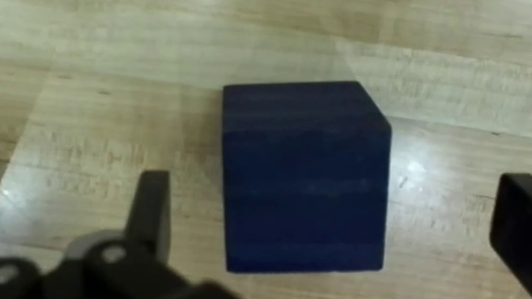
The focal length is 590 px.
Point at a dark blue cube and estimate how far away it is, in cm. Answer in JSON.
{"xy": [305, 185], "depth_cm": 18.0}
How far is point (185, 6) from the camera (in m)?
0.213
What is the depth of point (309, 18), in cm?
21.3
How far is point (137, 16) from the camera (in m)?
0.214
